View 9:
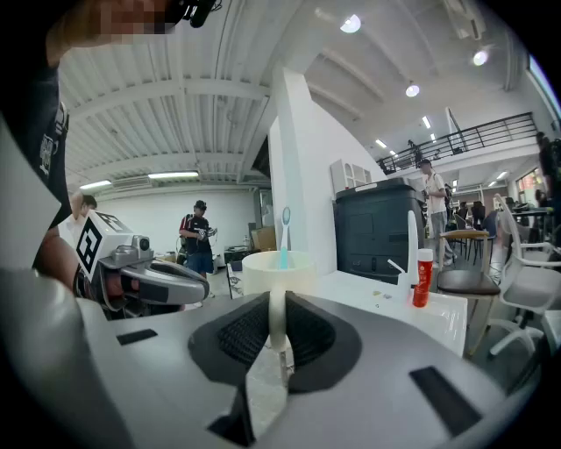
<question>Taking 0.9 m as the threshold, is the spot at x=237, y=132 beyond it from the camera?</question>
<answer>yes</answer>
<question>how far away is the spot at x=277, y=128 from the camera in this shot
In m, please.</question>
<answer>around 1.86 m</answer>
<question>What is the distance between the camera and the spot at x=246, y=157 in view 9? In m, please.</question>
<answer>around 2.62 m</answer>
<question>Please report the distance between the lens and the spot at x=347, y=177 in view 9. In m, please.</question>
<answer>around 2.04 m</answer>
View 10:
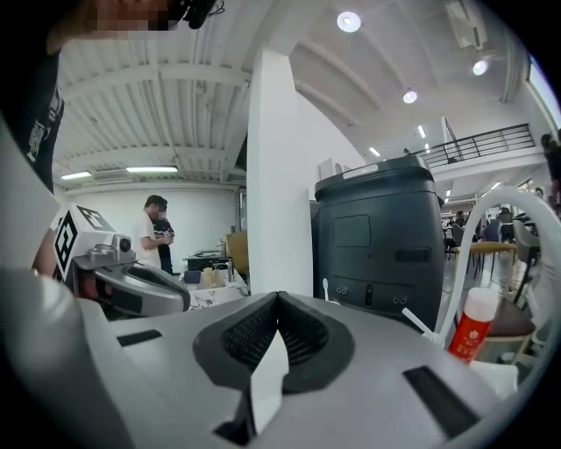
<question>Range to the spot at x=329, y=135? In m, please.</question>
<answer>around 2.18 m</answer>
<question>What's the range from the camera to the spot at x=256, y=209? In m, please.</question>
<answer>around 0.51 m</answer>
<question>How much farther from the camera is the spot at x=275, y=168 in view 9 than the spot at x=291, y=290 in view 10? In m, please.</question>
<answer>1.31 m</answer>
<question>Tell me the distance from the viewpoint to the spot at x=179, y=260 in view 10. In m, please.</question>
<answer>around 3.11 m</answer>
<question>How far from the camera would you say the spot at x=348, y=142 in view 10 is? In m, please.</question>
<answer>around 2.56 m</answer>
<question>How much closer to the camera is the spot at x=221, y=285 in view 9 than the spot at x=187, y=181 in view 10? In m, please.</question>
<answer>0.87 m</answer>
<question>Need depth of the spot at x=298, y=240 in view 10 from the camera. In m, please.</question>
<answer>around 0.55 m</answer>
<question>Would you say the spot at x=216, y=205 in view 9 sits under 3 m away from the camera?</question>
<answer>no</answer>
